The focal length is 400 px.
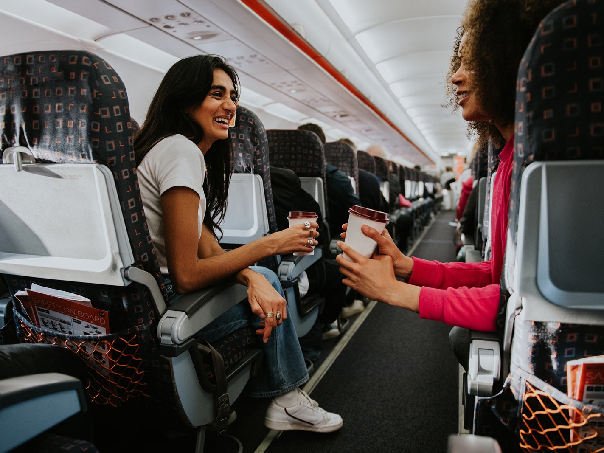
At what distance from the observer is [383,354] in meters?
2.67

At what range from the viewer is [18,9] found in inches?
132

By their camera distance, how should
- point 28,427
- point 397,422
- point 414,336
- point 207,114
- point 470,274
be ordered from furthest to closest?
1. point 414,336
2. point 397,422
3. point 207,114
4. point 470,274
5. point 28,427

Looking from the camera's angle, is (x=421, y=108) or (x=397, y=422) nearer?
(x=397, y=422)

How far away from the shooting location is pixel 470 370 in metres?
0.88

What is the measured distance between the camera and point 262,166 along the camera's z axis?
194 cm

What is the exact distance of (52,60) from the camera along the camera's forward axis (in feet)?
3.35

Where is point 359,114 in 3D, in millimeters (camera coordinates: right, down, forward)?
(1251, -2420, 8653)

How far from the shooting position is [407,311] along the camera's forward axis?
3.50m

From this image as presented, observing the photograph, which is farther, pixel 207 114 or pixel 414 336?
pixel 414 336

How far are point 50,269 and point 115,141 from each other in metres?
0.44

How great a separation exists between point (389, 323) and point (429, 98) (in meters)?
8.21

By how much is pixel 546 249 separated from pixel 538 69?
327 mm

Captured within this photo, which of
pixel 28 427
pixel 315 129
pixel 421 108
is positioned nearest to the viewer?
pixel 28 427

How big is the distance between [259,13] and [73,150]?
3014 millimetres

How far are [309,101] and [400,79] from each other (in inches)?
81.7

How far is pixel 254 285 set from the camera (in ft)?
4.61

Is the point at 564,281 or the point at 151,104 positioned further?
the point at 151,104

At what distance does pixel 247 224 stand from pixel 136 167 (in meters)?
0.76

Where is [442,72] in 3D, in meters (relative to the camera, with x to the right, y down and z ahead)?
(2.62, -2.88, 7.49)

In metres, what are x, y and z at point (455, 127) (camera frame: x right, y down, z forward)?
(5.82, -3.76, 15.13)

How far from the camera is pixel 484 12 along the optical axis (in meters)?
1.00

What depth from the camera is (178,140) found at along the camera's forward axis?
1344 millimetres
